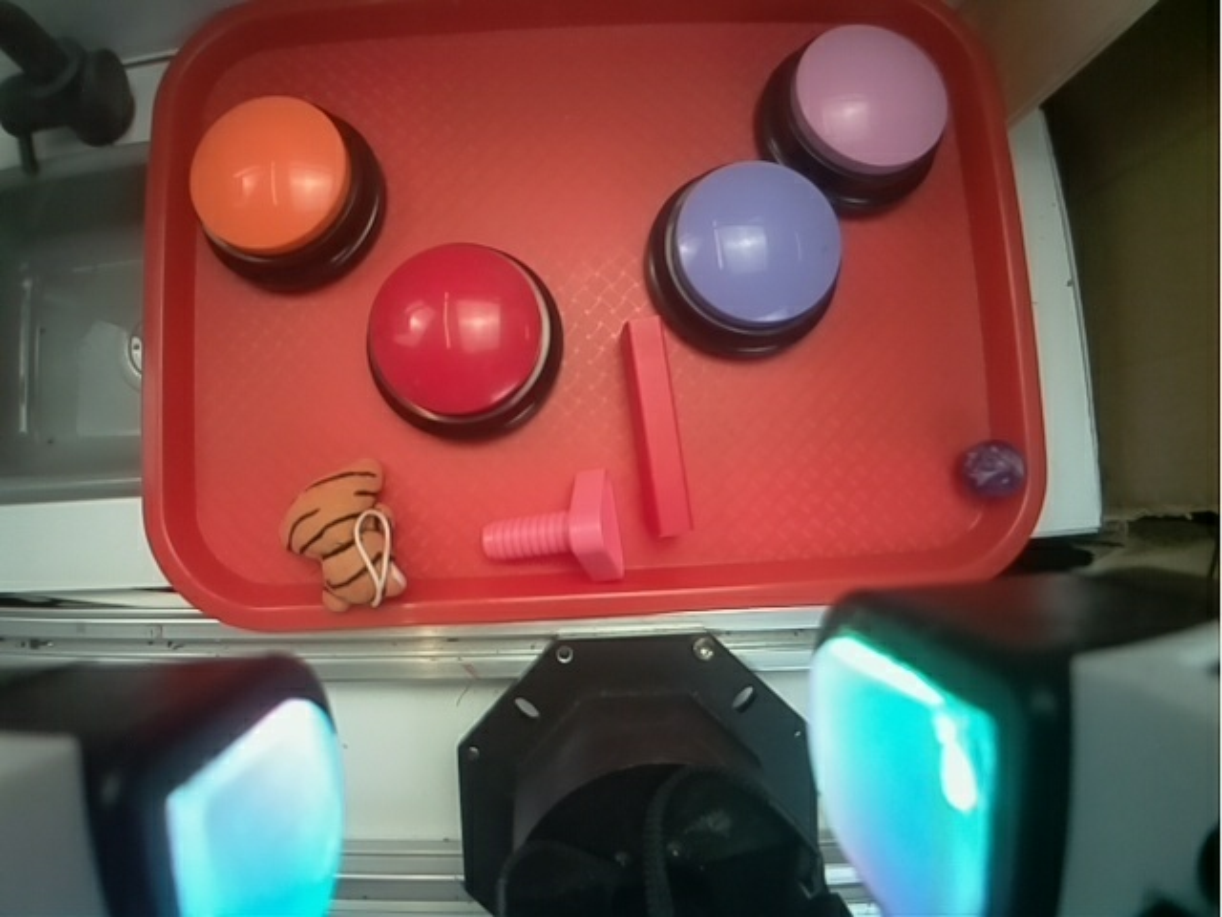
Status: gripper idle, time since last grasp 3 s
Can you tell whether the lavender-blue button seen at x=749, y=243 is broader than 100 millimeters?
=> No.
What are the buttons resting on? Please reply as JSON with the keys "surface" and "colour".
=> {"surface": "tray", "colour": "red"}
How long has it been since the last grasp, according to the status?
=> It has been 3 s since the last grasp.
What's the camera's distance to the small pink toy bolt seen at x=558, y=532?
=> Around 268 millimeters.
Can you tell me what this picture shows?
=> It shows a robot gripper's view of a red tray holding four colourful dome buttons, a striped plush toy, a pink toy bolt, a pink stick and a small purple ball.
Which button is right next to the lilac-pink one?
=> The blue one
